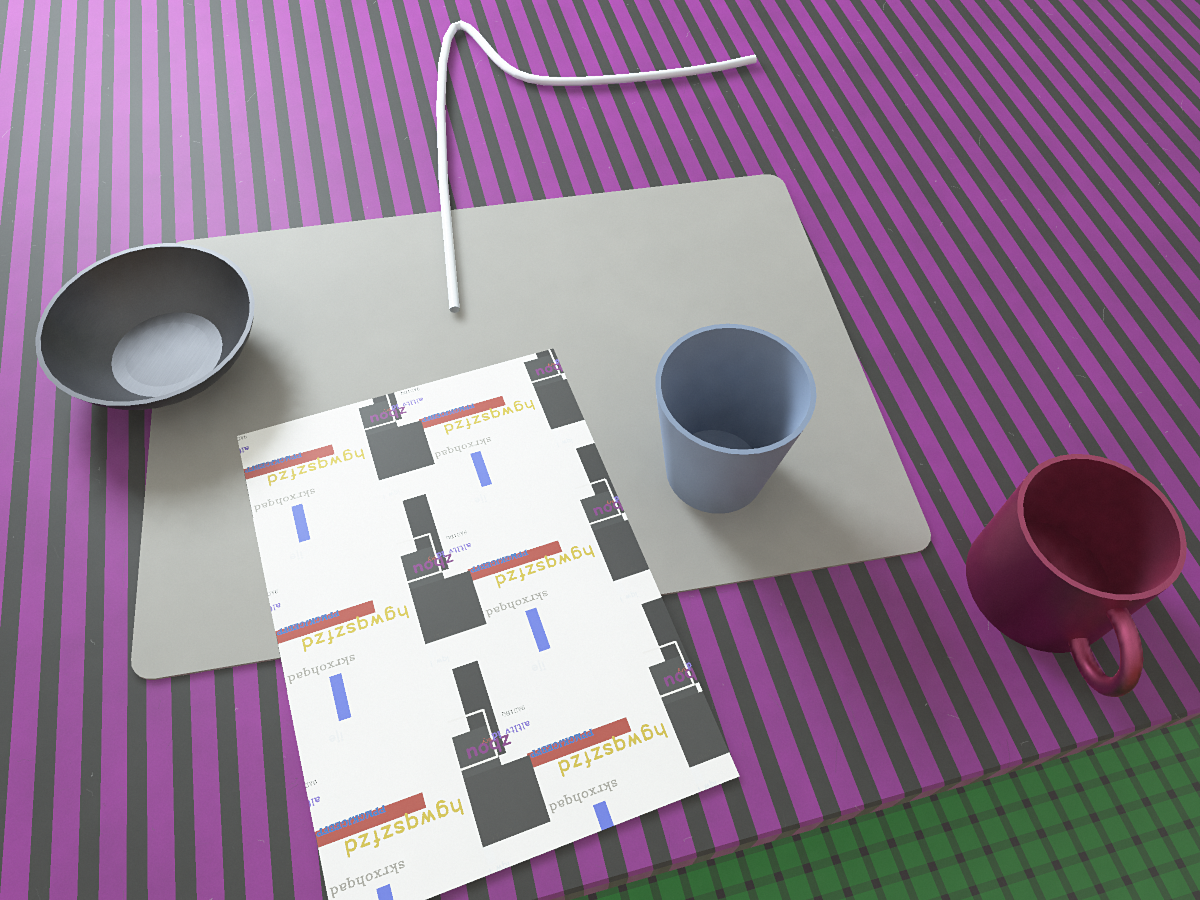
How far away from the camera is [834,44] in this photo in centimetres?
81.2

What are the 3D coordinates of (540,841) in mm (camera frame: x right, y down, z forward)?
(-30, 194, 458)

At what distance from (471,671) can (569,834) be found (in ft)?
0.33

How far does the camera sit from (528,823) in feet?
1.52

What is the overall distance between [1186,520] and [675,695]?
13.28 inches

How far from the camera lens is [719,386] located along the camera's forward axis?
21.91 inches

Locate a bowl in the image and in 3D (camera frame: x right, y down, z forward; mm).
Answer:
(146, 326), at (-305, -83, 621)

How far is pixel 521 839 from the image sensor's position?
459 millimetres

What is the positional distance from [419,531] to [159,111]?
1.484ft

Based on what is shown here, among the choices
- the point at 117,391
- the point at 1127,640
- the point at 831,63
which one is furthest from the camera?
the point at 831,63

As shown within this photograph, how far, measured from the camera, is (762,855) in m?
1.29

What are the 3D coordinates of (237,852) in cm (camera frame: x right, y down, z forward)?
(-17.8, 19.8, 45.5)

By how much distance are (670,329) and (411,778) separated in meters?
0.33

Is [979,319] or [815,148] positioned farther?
[815,148]

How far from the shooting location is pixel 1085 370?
62.6cm

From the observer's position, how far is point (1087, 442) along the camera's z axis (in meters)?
0.59

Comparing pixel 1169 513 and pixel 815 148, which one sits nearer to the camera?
pixel 1169 513

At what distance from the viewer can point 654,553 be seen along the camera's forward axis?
1.784 ft
